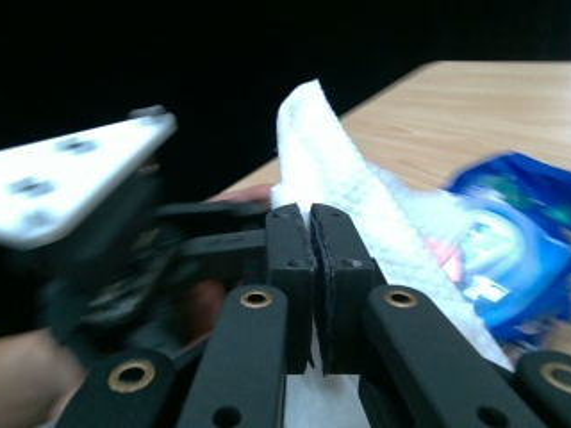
1. Depth to the spot at pixel (25, 177), please. I need it in cm. Leave out the unit.
11.3
2. how far away is the blue packet at pixel (520, 248) from the camera in this shot
I need it in cm. Leave out the unit.
24.5
3. Does the gap between the lens and the spot at pixel (409, 302) exceed 2.9cm? Answer yes or no.
Yes.
4. Say the depth of the spot at pixel (486, 134). I need it in cm. Leave out the unit.
40.4
5. How far back from the spot at pixel (341, 362) is the spot at pixel (468, 157) along the optical axis? I need it in cm. Leave out the unit.
30.6
6. Along the viewing direction, how far away is the spot at pixel (493, 115)? I need it in cm. Leave out the unit.
43.0
